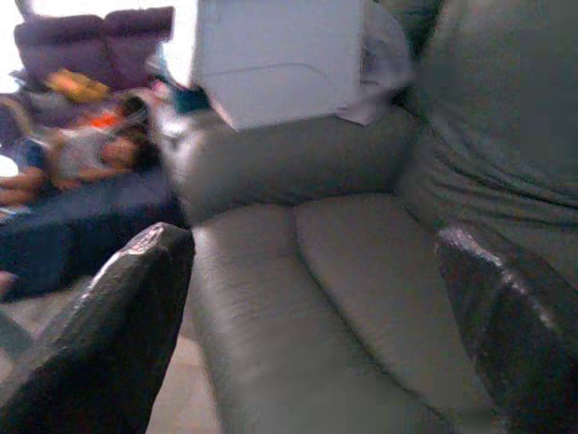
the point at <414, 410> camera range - 44.4cm
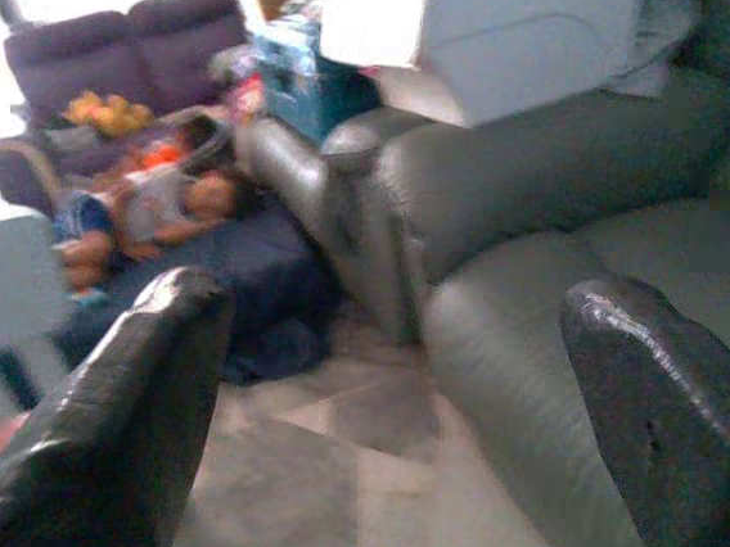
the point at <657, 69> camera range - 86.2cm
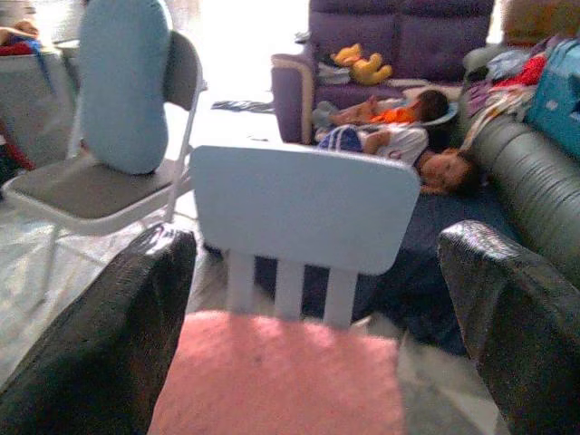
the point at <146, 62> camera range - 88.8cm
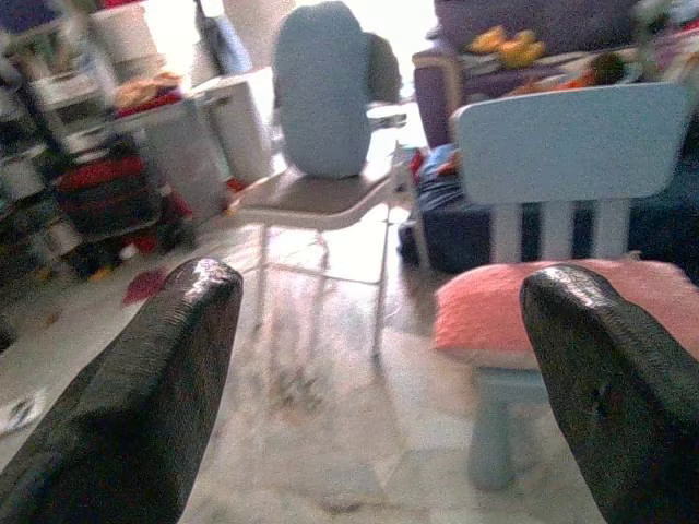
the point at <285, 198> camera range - 115.1cm
